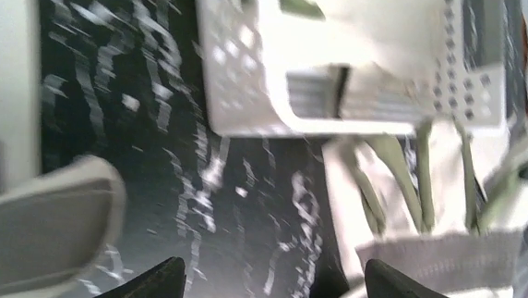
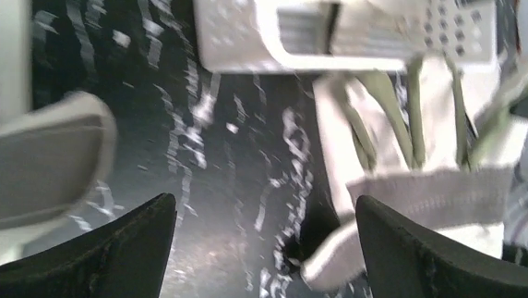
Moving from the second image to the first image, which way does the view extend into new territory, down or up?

Up.

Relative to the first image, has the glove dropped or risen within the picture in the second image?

Risen.

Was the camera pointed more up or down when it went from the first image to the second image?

Down.

